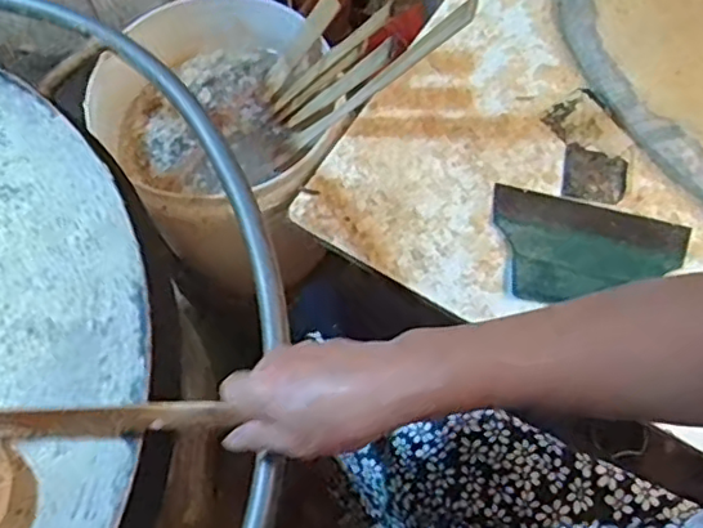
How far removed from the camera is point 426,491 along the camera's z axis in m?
0.566

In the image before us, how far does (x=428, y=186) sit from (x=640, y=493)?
368mm

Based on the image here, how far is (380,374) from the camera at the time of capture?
402mm

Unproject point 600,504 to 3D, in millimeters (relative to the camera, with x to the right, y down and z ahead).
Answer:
(184, 178, 537)

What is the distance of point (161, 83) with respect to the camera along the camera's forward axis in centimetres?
61.5

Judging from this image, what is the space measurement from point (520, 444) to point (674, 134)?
390 millimetres

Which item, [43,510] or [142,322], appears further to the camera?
[142,322]

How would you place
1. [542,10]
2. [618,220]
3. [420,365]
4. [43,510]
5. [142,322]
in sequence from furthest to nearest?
[542,10] → [618,220] → [142,322] → [43,510] → [420,365]

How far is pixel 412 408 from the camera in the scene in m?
0.401

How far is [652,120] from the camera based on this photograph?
2.494 feet

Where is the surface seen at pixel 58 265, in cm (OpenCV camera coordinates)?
(-21.5, 0.1, 53.3)

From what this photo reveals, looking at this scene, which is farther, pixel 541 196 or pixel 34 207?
pixel 541 196

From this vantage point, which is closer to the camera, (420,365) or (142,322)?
(420,365)

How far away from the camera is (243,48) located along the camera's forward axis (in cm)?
92.6

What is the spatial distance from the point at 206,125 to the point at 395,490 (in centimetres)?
33.4

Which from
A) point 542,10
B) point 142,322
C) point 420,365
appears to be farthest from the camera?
point 542,10

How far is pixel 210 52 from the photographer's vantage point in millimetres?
970

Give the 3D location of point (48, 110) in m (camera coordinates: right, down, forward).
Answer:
(-0.247, -0.125, 0.591)

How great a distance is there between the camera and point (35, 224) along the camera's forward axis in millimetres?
547

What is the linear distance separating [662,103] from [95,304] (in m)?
0.647

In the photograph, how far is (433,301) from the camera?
0.708 meters

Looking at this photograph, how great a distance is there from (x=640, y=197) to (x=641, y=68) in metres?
0.166

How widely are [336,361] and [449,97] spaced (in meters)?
0.483
